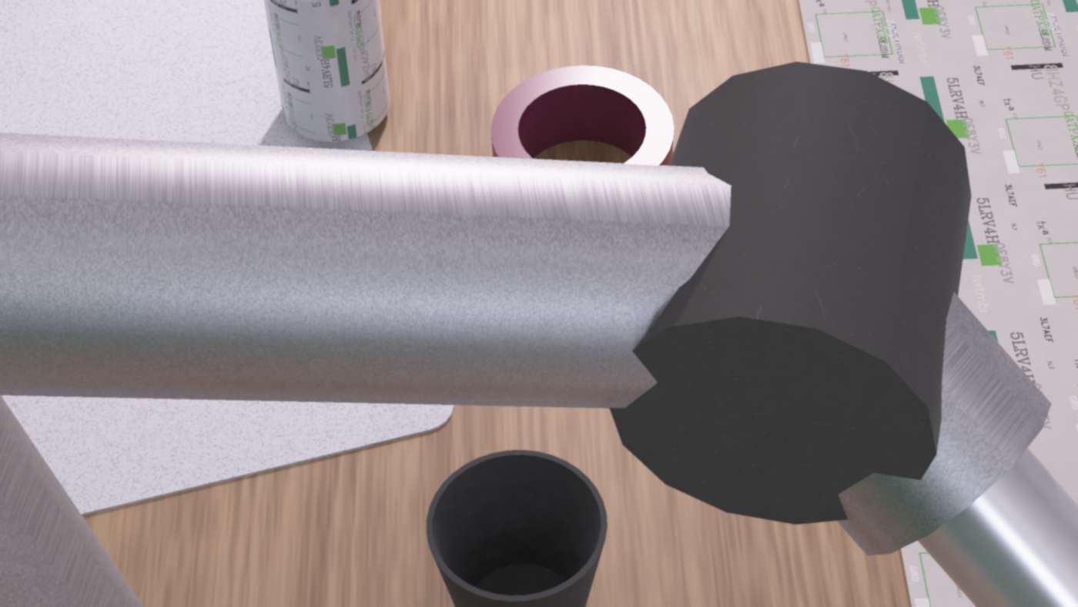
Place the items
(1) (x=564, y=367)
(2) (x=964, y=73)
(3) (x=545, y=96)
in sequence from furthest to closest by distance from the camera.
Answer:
(2) (x=964, y=73)
(3) (x=545, y=96)
(1) (x=564, y=367)

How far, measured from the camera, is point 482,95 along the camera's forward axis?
1.260 metres

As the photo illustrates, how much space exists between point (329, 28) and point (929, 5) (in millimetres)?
1410

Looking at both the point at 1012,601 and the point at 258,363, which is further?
the point at 1012,601

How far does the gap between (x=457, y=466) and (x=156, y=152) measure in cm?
57.5

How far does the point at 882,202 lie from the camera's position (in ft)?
1.765

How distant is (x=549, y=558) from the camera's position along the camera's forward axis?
3.342ft

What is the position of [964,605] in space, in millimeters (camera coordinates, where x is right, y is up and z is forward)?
(401, -284, 1870)

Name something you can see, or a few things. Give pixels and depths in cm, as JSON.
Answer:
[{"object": "cup", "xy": [517, 531], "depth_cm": 101.2}]

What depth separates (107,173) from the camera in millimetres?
503

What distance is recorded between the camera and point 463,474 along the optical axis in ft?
3.187

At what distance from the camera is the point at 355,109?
121.0cm

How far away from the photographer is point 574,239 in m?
0.522

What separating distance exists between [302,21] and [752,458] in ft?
2.178

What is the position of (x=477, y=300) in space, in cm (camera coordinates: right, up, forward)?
(-1.6, 0.1, 51.4)

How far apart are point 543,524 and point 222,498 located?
182 mm

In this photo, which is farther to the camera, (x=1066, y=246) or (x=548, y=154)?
(x=1066, y=246)

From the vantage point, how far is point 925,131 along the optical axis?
56.1cm
